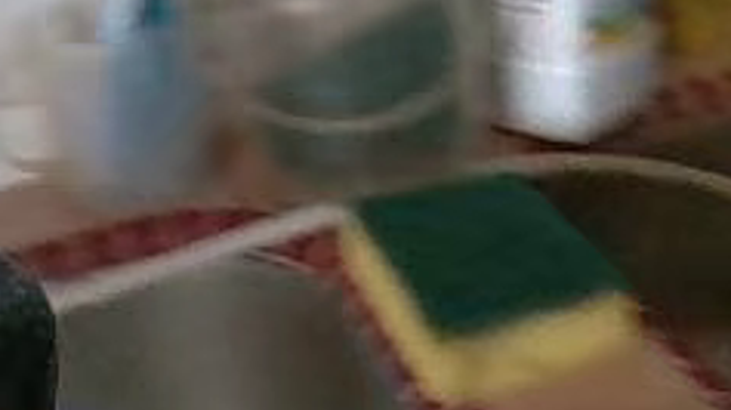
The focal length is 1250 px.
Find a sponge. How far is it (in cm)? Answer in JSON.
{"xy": [488, 294], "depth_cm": 39.8}
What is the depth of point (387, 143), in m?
0.468
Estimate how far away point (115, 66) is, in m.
0.484
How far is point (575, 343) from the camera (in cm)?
39.6
